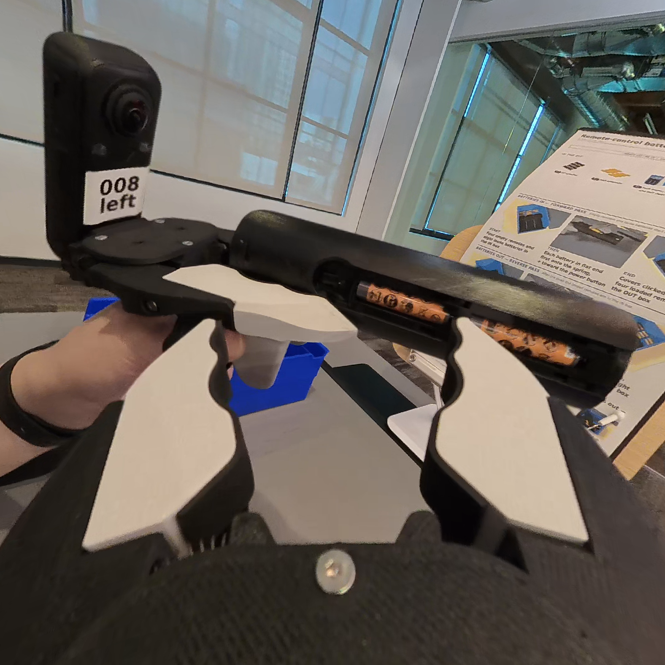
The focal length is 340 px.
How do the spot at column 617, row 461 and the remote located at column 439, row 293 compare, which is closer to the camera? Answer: The remote located at column 439, row 293
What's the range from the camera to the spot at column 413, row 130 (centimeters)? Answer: 312 centimetres
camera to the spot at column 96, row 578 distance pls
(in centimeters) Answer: 5 centimetres
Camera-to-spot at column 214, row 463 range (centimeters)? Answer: 7 centimetres
